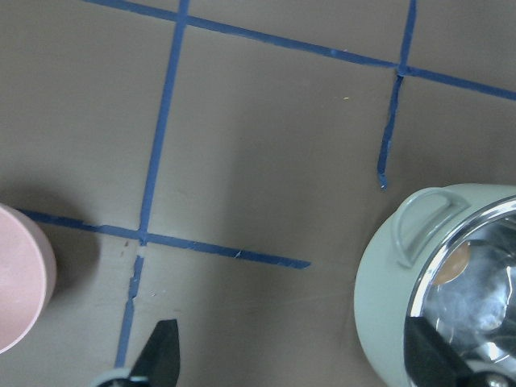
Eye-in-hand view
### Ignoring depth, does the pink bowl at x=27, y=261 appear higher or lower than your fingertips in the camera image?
higher

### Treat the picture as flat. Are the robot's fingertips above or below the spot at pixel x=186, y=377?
above

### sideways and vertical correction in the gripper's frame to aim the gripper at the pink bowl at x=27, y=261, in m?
0.257 m to the left and 0.037 m down

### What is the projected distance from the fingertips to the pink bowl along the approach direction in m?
0.228 m

